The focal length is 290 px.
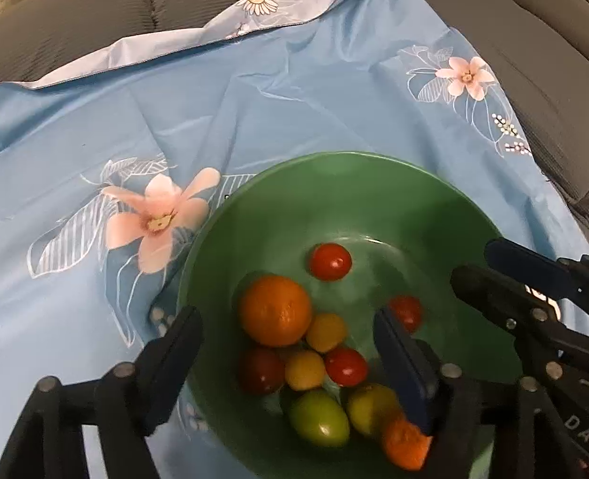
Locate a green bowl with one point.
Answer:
(337, 174)

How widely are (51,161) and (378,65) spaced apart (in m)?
0.535

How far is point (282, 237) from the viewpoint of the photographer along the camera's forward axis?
197mm

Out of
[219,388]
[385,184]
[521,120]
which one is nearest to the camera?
[219,388]

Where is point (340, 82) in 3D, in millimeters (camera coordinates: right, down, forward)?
(73, -245, 404)

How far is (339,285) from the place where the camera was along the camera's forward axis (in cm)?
21.2

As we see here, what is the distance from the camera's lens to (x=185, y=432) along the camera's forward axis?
14.6 centimetres

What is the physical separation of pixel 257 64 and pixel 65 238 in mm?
305

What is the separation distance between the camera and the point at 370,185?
0.653ft

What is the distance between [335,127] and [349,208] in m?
0.161

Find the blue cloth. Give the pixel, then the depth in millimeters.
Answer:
[101,126], 276 millimeters

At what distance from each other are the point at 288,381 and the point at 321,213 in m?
0.116

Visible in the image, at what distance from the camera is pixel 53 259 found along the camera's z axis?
0.551 feet

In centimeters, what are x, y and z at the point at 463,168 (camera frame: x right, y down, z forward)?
(23.3, -9.7, 34.3)

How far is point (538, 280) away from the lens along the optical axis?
0.357 feet

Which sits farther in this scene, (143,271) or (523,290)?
(143,271)

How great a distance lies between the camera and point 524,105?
0.398 meters

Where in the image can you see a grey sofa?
(550, 46)

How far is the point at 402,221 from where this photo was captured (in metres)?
0.214

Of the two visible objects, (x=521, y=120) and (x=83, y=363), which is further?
(x=521, y=120)
